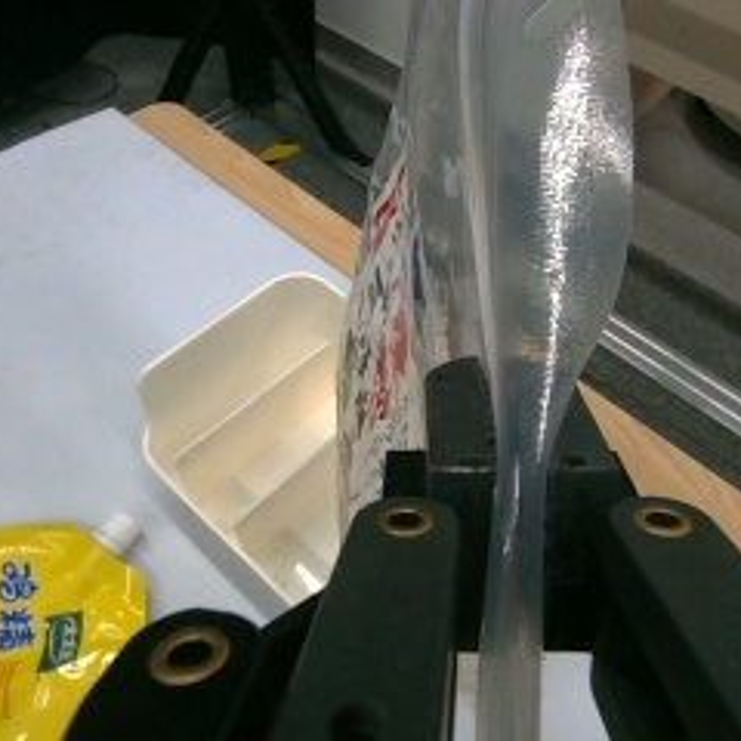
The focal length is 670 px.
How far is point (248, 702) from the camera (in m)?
0.052
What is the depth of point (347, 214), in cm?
146.1
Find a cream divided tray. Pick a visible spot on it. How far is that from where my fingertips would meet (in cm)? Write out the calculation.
Where the fingertips would meet: at (486, 421), depth ≈ 11.2 cm
Cream divided tray: at (273, 452), depth ≈ 43.9 cm
Forward = object depth − fingertip depth = 43.9 − 11.2 = 32.7 cm
Right of the fingertips ≈ -11.3 cm
Down from the fingertips ≈ 4.5 cm
Total distance = √(forward² + right² + down²) = √(32.7² + (-11.3)² + 4.5²) = 34.9 cm
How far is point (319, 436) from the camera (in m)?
0.452
